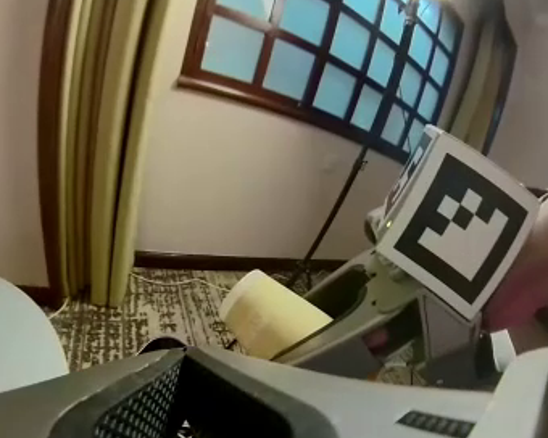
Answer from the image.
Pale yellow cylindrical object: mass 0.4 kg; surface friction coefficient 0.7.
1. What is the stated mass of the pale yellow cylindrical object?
0.4 kg
2. At what distance from the camera does the spot at (379,89) appear? Use a full sentence.
The depth of the spot at (379,89) is 1.3 m.
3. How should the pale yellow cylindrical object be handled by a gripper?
It should be grasped gently around its sides, with only enough force to prevent slipping, so that it is not crushed.
4. Camera distance of the spot at (347,171)? Use a full sentence.
The spot at (347,171) lies at roughly 1.5 m from the camera.
5. Need to know how much deeper the spot at (390,147) is than the point at (271,309). Use a full sentence.
With the point at (271,309) set to zero depth, the spot at (390,147) sits at 1.4 m.
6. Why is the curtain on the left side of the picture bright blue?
It is not blue; it is yellowish-green.
7. Based on this photo, what's the distance between the spot at (269,395) and the spot at (347,171)? Use a full sentence.
Measured in 3D, the distance from the spot at (269,395) to the spot at (347,171) is 1.5 m.
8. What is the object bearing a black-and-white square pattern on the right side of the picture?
It is a white box-shaped fiducial marker mounted on a gripper device.
